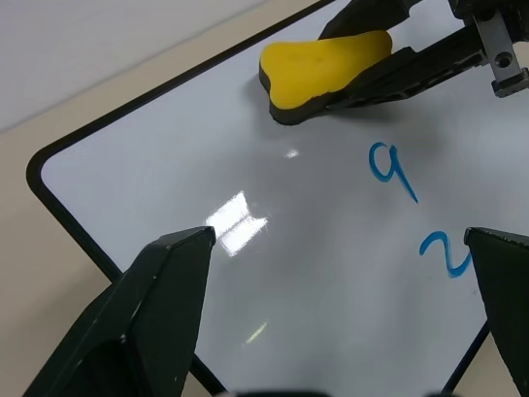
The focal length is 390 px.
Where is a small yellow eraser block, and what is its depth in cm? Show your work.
Position in the image: (303, 70)
Endpoints: (324, 40), (330, 93)
Apparent size = sqrt((330 - 324)**2 + (93 - 40)**2) = 53 px
True size ~ 2.7 cm
Depth = focal length * true size / apparent size = 390 * 2.7 / 53 = 19.9 cm
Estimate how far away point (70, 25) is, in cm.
26.0
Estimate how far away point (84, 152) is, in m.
0.15
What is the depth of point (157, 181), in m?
0.16
